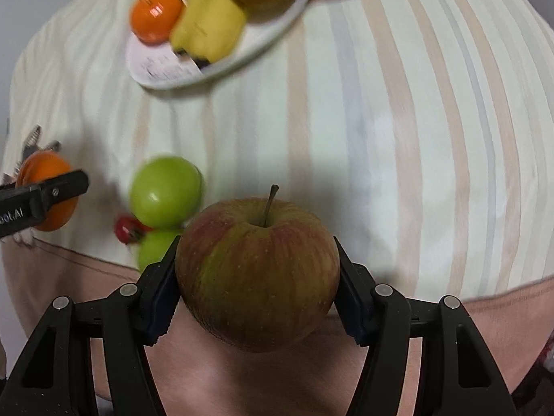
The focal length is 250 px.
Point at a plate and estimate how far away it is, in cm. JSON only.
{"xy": [155, 66], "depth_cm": 21.2}
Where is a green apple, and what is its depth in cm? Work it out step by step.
Pixel: (166, 194)
Endpoints: (166, 156), (166, 228)
Size in pixels = 228 − 156 = 72 px
Physical size ≈ 4.8 cm
Depth = focal length × physical size ÷ size in pixels = 250 × 4.8 ÷ 72 = 16.7 cm
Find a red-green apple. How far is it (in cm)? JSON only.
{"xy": [257, 272], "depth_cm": 6.8}
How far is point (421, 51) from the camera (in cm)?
11.9
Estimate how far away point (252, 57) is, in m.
0.170
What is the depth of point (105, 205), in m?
0.183
